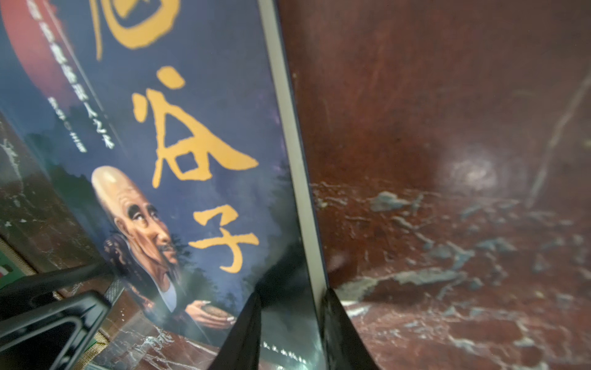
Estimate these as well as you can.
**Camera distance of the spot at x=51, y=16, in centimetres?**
7.1 cm

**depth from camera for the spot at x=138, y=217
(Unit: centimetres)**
10.4 cm

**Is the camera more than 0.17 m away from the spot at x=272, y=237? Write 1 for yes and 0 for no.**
0

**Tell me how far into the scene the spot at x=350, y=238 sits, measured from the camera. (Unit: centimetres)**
8.0 cm

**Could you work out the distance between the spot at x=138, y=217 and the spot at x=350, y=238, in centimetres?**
10.2 cm

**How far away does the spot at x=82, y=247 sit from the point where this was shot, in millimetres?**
182 mm

